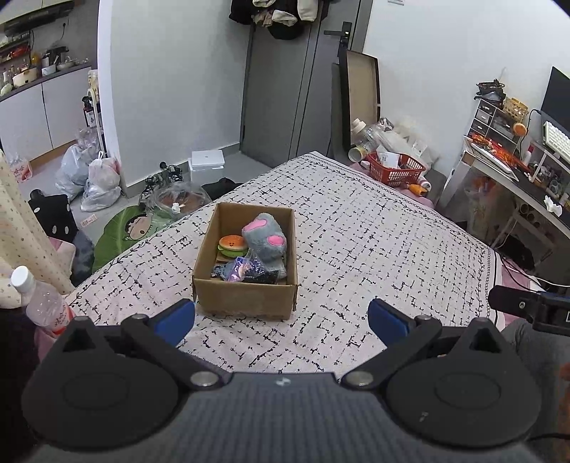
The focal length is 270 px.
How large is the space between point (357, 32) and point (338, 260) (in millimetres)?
1169

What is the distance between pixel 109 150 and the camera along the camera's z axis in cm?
124.5

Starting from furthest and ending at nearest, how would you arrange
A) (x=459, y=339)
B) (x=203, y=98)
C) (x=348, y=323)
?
(x=203, y=98)
(x=348, y=323)
(x=459, y=339)

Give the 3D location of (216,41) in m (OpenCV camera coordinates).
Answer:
(-0.384, -1.141, 1.191)

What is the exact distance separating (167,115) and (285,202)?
1055 mm

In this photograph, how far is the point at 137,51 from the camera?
35.51 inches

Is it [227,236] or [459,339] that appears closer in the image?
[459,339]

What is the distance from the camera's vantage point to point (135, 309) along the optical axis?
1.328 ft

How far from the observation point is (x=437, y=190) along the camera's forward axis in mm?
943

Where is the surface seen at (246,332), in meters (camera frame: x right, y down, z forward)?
(-0.058, 0.154, 0.412)

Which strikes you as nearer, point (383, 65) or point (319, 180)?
point (319, 180)

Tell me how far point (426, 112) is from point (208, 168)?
1.176 meters

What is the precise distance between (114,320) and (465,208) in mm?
1324

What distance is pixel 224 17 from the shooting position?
1108 millimetres

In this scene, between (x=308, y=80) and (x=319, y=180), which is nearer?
(x=319, y=180)

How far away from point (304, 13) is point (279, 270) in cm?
127.2

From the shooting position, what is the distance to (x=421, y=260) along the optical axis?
56.7 cm

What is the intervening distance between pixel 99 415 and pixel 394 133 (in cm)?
126.9

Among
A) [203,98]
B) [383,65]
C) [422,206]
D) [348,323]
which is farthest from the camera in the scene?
[203,98]

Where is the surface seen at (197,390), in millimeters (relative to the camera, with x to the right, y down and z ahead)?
(-21, 37, 55)

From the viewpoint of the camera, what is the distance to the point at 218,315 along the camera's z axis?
428 mm

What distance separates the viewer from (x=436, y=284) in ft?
1.678

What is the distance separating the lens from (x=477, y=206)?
89.7 centimetres
